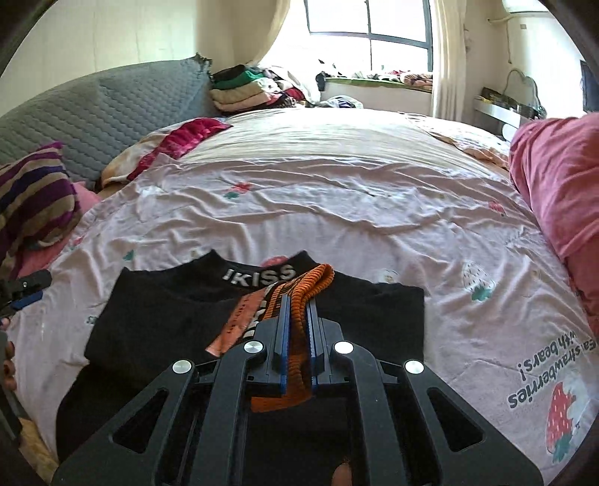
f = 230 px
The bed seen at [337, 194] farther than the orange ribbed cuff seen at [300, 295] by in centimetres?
33.5 centimeters

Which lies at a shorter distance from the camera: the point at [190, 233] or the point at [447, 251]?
the point at [447, 251]

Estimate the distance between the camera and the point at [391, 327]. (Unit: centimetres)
20.4 centimeters

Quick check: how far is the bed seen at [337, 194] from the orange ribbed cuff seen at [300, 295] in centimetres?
36.6 centimeters

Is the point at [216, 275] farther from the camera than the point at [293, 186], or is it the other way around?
the point at [293, 186]

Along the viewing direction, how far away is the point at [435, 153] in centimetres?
63.7 centimeters

